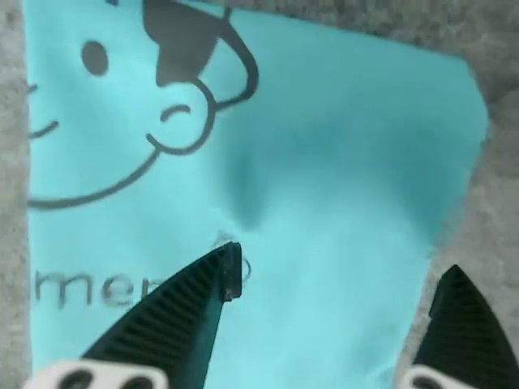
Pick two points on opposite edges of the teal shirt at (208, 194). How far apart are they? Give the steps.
Real size: about 18.0 cm
Opposite edges: (29, 194), (464, 194)
Apparent size = 464 - 29 = 435 px
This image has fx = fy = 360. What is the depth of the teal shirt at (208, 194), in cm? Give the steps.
Depth = focal length * real size / apparent size = 360 * 18.0 / 435 = 14.9 cm
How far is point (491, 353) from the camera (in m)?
0.08
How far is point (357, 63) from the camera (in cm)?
13.0
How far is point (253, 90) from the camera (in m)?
0.14
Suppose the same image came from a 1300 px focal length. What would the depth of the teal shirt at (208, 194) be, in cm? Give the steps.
Depth = focal length * real size / apparent size = 1300 * 18.0 / 435 = 53.8 cm
